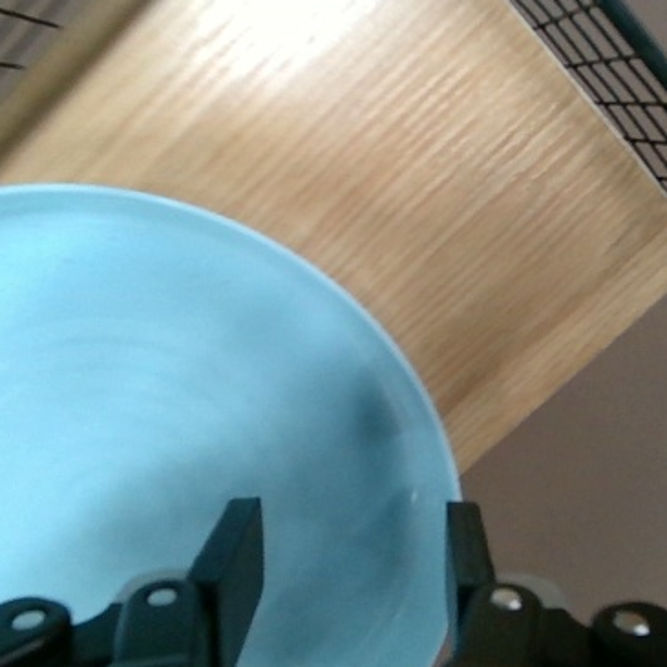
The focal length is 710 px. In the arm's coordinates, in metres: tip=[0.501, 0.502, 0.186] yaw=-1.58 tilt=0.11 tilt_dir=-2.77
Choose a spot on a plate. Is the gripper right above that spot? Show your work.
Plate: at (61, 368)
Spot straight below the gripper: (359, 492)
Error right in the image ≈ -0.074 m
Error up in the image ≈ 0.036 m
Image right, in the arm's axes = (cos(yaw), sin(yaw)) = (cos(-1.58), sin(-1.58)) = (-0.009, -1.000)
Image up, in the arm's axes = (-sin(yaw), cos(yaw)) = (1.000, -0.009)
Move = error right * image right + error up * image up = -0.074 * (-0.009, -1.000) + 0.036 * (1.000, -0.009) = (0.037, 0.074) m
Target = tip + move = (0.501, 0.502) + (0.037, 0.074) = (0.538, 0.576) m
Distance to move = sqrt(0.037^2 + 0.074^2) = 0.083 m
Lined up (within 0.02 m)? 0.083 >= 0.02, so no
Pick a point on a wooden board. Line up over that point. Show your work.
Wooden board: at (300, 66)
Spot straight below the gripper: (359, 492)
Error right in the image ≈ -0.012 m
Error up in the image ≈ 0.109 m
Image right, in the arm's axes = (cos(yaw), sin(yaw)) = (cos(-1.58), sin(-1.58)) = (-0.009, -1.000)
Image up, in the arm's axes = (-sin(yaw), cos(yaw)) = (1.000, -0.009)
Move = error right * image right + error up * image up = -0.012 * (-0.009, -1.000) + 0.109 * (1.000, -0.009) = (0.109, 0.011) m
Target = tip + move = (0.501, 0.502) + (0.109, 0.011) = (0.610, 0.513) m
Distance to move = sqrt(0.109^2 + 0.011^2) = 0.110 m
Lined up before the move (within 0.02 m)? 0.110 >= 0.02, so no
